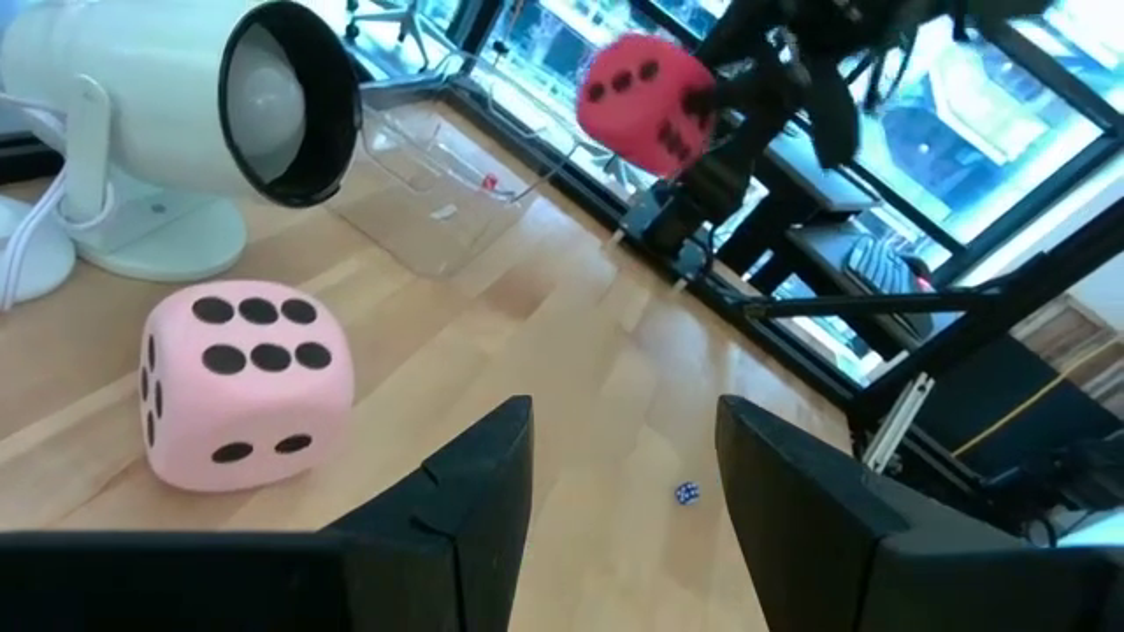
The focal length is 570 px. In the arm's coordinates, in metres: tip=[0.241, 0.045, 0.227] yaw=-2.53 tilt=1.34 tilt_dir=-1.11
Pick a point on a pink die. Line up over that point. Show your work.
Pink die: at (236, 376)
Going straight down, the gripper lands: below the image
Offset right in the image: about -0.090 m
Offset up in the image: about 0.126 m
Image right, in the arm's axes = (cos(yaw), sin(yaw)) = (cos(-2.53), sin(-2.53)) = (-0.819, -0.574)
Image up, in the arm's axes = (-sin(yaw), cos(yaw)) = (0.574, -0.819)
Move = offset right * image right + offset up * image up = -0.090 * (-0.819, -0.574) + 0.126 * (0.574, -0.819) = (0.146, -0.052) m
New position = tip + move = (0.241, 0.045) + (0.146, -0.052) = (0.387, -0.007) m
Distance to move = sqrt(0.146^2 + (-0.052)^2) = 0.155 m
Lined up to begin with (within 0.02 m)? 0.155 >= 0.02, so no
